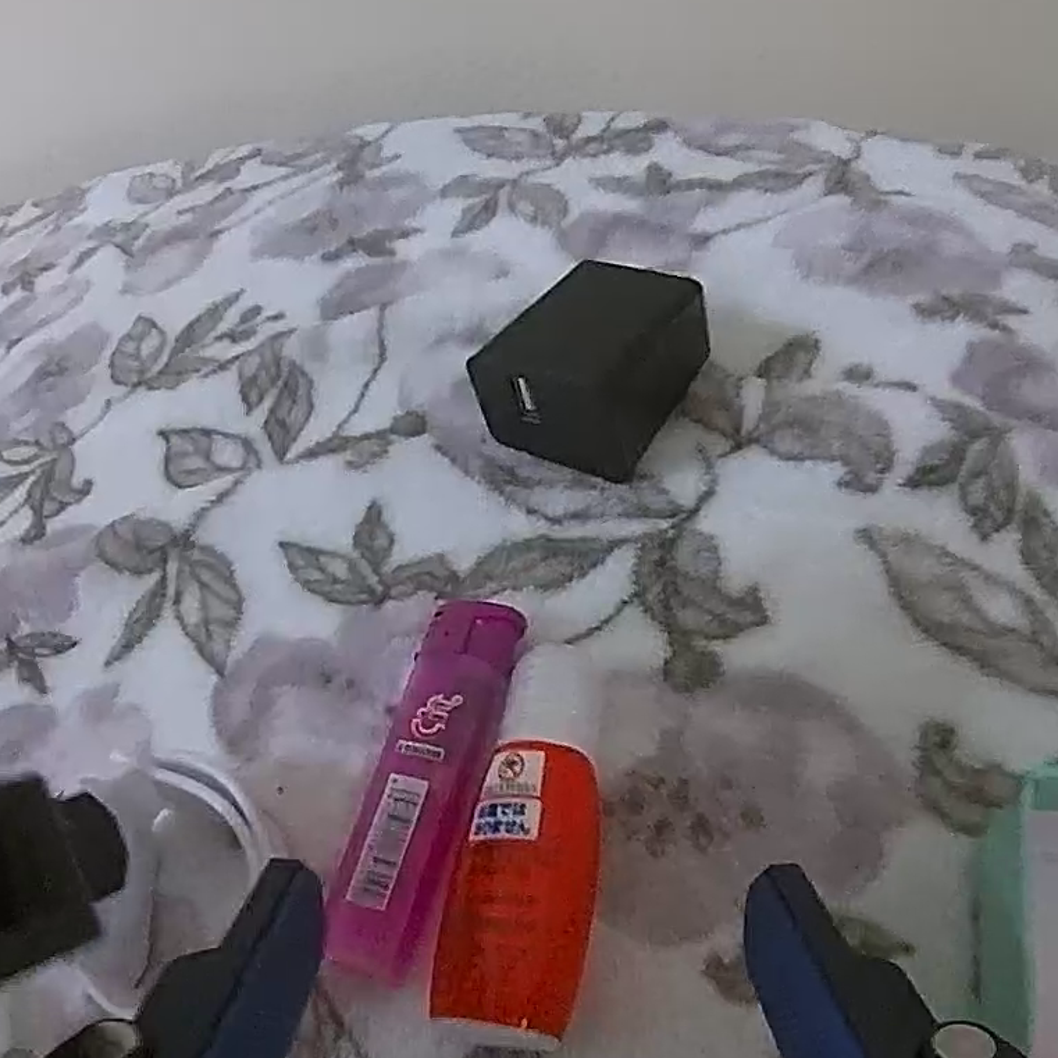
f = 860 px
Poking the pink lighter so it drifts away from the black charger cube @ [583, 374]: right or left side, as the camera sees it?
right
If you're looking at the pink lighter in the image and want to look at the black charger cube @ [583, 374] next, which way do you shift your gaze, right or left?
right
